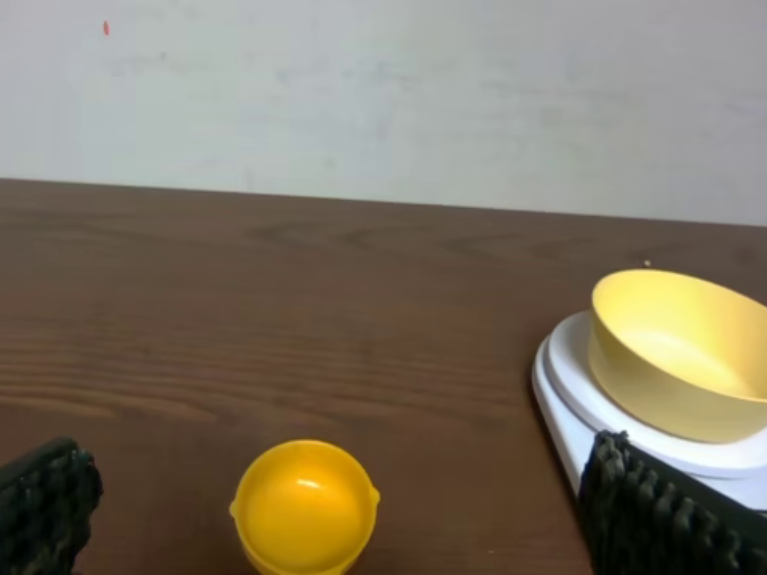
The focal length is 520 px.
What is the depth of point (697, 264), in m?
0.538
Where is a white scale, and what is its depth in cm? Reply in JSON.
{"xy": [764, 470], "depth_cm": 28.1}
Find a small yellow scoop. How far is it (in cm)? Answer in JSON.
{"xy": [302, 508], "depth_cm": 26.3}
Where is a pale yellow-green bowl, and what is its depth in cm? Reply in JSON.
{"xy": [708, 366], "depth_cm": 33.1}
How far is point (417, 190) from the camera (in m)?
0.622
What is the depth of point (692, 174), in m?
0.629
